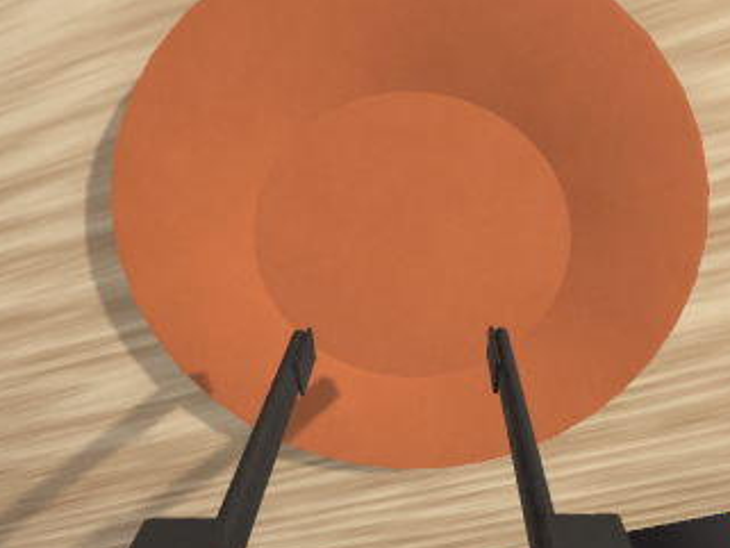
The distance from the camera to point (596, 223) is 17.8 centimeters.
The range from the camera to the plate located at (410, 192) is 18.6 centimeters.
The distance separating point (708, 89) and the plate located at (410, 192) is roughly 12.5 centimeters.
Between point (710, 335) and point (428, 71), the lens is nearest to point (428, 71).
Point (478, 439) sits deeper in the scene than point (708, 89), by 8.5 centimeters.
